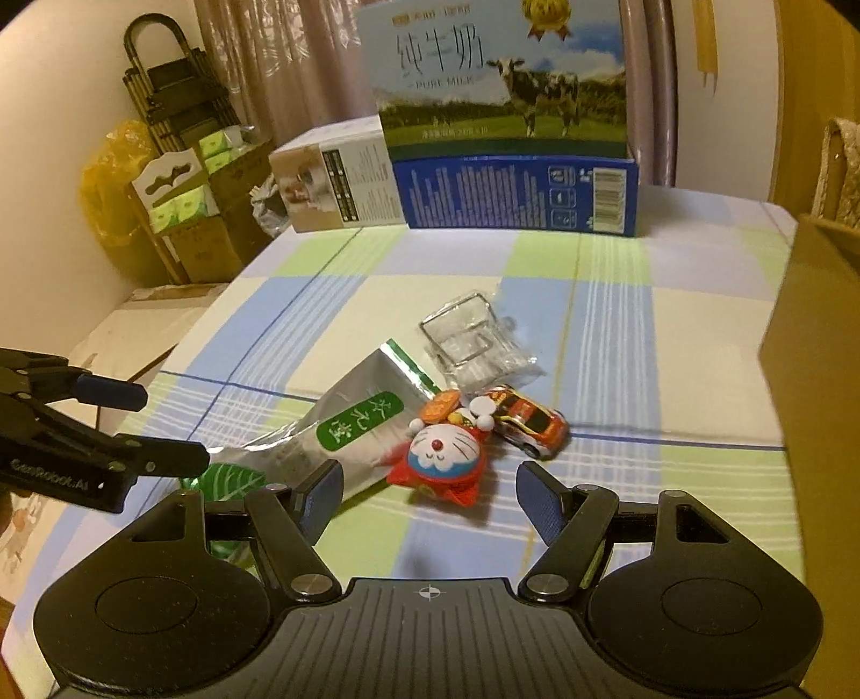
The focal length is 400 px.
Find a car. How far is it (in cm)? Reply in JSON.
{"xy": [536, 428], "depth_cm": 23.7}
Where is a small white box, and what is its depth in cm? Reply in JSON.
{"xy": [332, 173], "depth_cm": 47.1}
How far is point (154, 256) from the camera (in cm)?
118.8
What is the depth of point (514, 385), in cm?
28.3
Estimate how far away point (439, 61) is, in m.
0.327
